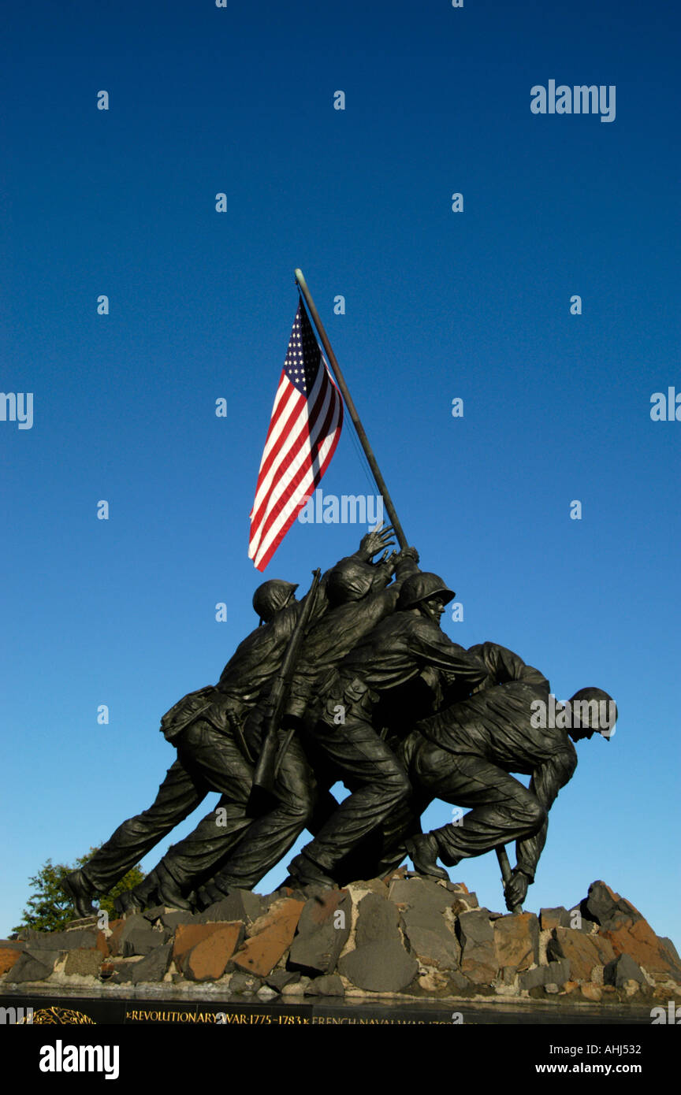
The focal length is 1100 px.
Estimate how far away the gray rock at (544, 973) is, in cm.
863.3
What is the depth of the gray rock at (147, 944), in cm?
898.4
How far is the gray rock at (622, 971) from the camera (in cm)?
878.1
